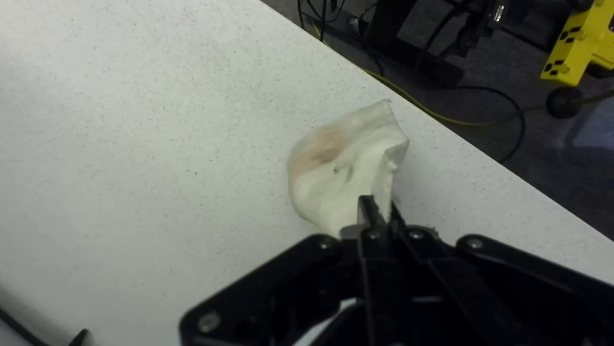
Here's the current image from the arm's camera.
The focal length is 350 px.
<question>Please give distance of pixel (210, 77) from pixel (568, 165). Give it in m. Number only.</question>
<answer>1.357</answer>
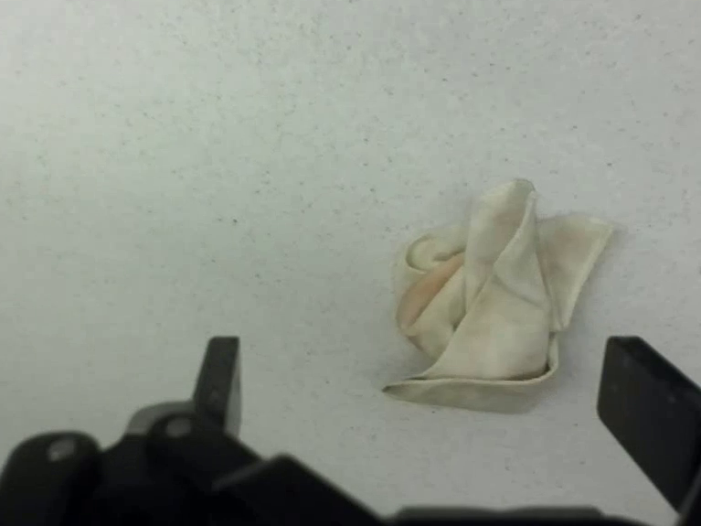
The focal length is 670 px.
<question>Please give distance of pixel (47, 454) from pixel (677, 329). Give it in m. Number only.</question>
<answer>0.488</answer>
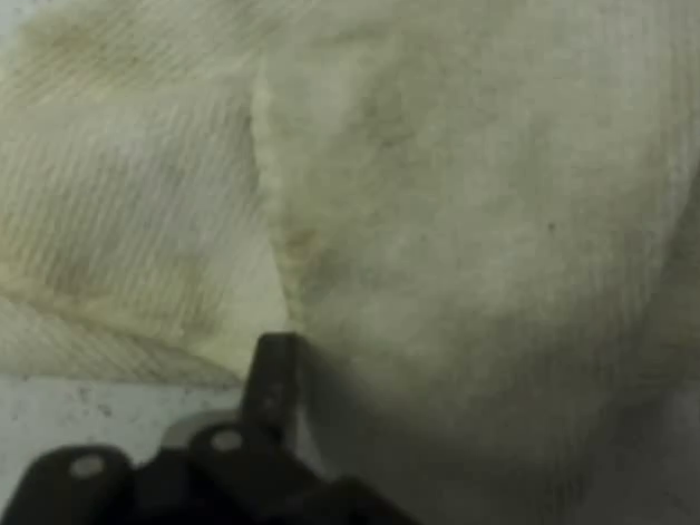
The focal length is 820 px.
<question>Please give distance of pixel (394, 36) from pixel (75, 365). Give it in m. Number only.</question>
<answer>0.092</answer>
